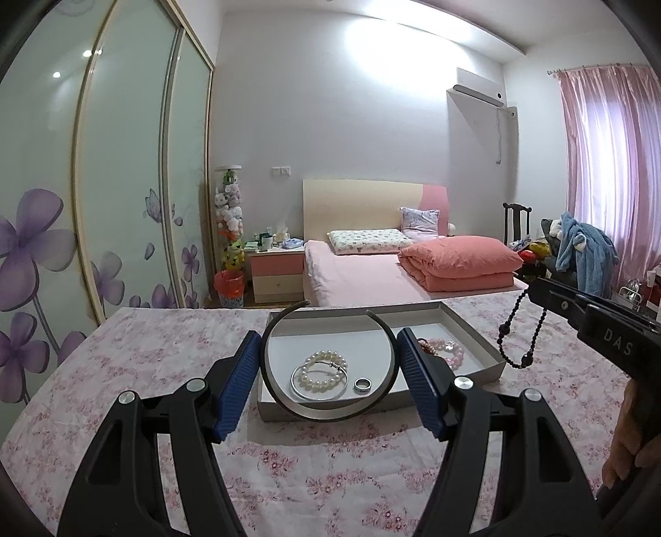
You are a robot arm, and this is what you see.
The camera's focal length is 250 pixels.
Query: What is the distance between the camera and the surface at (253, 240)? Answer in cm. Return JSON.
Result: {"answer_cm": 232.1}
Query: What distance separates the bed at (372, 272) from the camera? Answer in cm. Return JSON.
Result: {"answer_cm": 162.3}
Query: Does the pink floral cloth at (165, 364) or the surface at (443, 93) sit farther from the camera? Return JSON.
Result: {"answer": "surface at (443, 93)"}
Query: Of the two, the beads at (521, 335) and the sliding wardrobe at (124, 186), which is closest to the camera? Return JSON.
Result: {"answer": "beads"}
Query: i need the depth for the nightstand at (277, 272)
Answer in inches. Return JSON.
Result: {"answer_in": 82.6}
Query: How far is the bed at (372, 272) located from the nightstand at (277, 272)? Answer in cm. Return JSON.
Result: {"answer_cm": 85.4}
